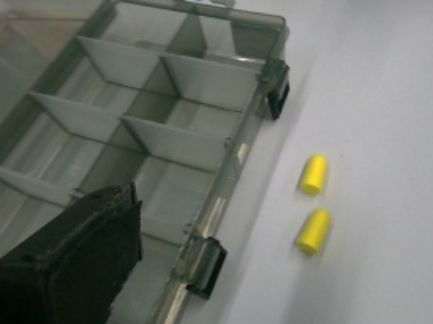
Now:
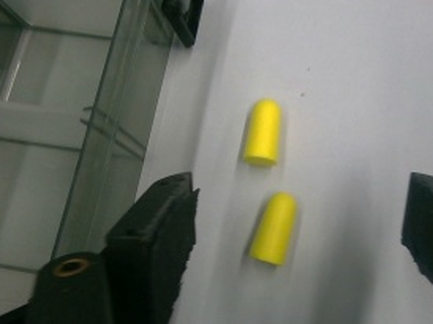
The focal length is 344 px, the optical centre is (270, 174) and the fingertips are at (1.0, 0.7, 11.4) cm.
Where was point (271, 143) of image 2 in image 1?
[319, 178]
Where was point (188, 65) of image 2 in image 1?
[272, 130]
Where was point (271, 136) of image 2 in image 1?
[319, 175]
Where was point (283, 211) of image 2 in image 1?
[321, 219]
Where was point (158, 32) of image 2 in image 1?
[262, 109]
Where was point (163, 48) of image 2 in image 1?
[260, 118]
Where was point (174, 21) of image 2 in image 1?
[271, 104]
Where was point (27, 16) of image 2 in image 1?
[184, 92]
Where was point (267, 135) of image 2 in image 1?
[317, 173]
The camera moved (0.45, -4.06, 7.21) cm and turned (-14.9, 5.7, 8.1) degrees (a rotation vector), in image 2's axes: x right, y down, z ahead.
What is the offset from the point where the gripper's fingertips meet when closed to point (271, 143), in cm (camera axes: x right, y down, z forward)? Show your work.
Match in image 1: (319, 178)
Lens distortion: small
Without the rotation = (319, 178) rotated by (14.9, -5.7, -8.1) degrees = (279, 83)
Shift in y = 83 - 143 = -60 px
Pixels from centre = 83 - 174 = -91 px
Depth = (focal length * move down - pixels from centre * move ahead) / shift = (344 * (-4.06) - (-91) * 7.21) / (-60) = (-1396.64 - (-656.11)) / (-60) = -740.53 / (-60) = 12.3 cm
Right of the camera = (x - centre x) * depth / focal length = (271 - 270) * 12.3 / 344 = 0.0 cm
Down from the camera = (y - centre y) * depth / focal length = (143 - 174) * 12.3 / 344 = -1.1 cm
From the fingertips = (right, down, depth) - fingertips = (0.0, -1.1, 12.3) - (1.0, 0.7, 11.4) = (-1.0, -1.8, 0.9) cm
Would the fingertips close on that exact spot? no
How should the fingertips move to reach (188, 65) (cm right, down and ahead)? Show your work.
Match in image 1: (272, 130)
Lens distortion: small
Without the rotation = (272, 130) rotated by (14.9, -5.7, -8.1) degrees = (223, 36)
Shift in x = 223 - 188 = 35 px
Pixels from centre = 223 - 270 = -47 px
Depth = (focal length * move right - pixels from centre * move ahead) / shift = (344 * 0.45 - (-47) * 7.21) / 35 = (154.8 - (-338.87)) / 35 = 493.67 / 35 = 14.1 cm
Right of the camera = (x - centre x) * depth / focal length = (188 - 270) * 14.1 / 344 = -3.4 cm
Down from the camera = (y - centre y) * depth / focal length = (65 - 174) * 14.1 / 344 = -4.5 cm
From the fingertips = (right, down, depth) - fingertips = (-3.4, -4.5, 14.1) - (1.0, 0.7, 11.4) = (-4.4, -5.2, 2.7) cm
Would the fingertips close on that exact spot? no
